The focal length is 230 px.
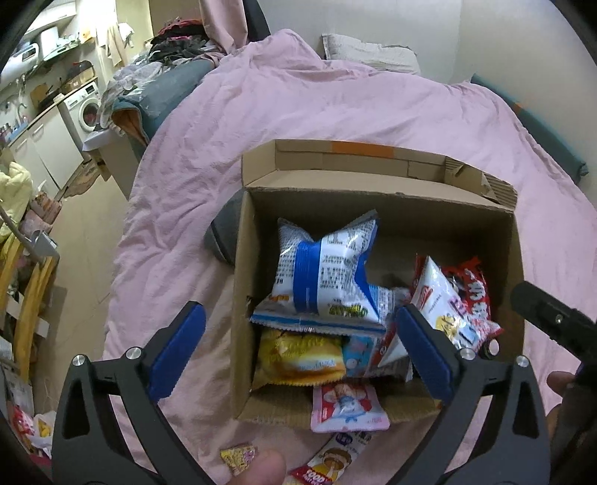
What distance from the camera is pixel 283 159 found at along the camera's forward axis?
1.082ft

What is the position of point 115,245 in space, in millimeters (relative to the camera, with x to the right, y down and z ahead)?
(-984, 32, 938)

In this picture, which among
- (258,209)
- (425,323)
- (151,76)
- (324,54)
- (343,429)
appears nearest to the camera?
(425,323)

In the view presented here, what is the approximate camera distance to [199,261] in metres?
0.296

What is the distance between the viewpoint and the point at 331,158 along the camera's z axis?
329 mm

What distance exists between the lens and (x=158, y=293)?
26.6cm

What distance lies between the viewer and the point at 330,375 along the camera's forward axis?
14.7 centimetres

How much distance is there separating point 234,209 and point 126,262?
19.2 cm

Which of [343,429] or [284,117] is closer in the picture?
[343,429]

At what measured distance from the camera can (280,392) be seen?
181mm

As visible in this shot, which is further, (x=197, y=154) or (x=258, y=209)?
(x=197, y=154)

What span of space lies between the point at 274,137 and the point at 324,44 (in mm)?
1155

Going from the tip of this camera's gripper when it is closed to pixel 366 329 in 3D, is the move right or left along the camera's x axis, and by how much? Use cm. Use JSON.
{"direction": "right", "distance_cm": 5.0}

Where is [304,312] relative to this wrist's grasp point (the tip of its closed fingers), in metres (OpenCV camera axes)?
(0.004, 0.019, 0.034)

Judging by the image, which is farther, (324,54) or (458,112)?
(324,54)

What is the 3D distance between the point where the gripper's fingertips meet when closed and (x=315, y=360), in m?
0.062

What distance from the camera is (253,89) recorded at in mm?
541

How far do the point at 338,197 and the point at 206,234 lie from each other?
20.7cm

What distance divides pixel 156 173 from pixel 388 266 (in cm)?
37.9

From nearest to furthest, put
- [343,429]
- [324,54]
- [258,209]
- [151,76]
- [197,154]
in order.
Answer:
[343,429] < [258,209] < [197,154] < [151,76] < [324,54]

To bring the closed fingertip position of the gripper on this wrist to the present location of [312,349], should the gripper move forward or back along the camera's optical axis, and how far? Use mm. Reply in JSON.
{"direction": "forward", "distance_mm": 34}

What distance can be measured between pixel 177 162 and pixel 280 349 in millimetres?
349

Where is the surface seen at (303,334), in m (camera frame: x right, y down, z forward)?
(0.003, 0.078, 0.178)

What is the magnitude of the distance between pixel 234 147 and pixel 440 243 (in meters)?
0.399

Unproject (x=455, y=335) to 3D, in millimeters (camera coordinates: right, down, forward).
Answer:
(110, 68, 125)

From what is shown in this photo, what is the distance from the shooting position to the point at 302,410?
0.149 m

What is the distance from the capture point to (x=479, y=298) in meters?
0.176
